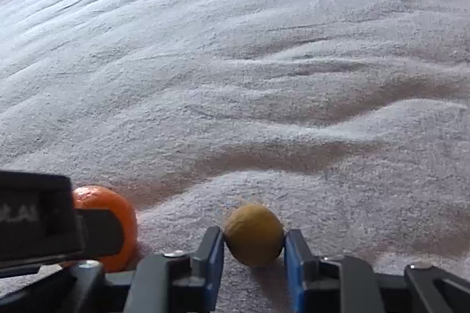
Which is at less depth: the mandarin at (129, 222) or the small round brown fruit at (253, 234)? The small round brown fruit is in front.
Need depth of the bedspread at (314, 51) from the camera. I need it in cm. Estimated at 32.6 centimeters.
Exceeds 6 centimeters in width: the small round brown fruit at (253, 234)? no
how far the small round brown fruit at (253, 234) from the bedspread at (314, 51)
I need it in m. Approximately 0.224 meters.
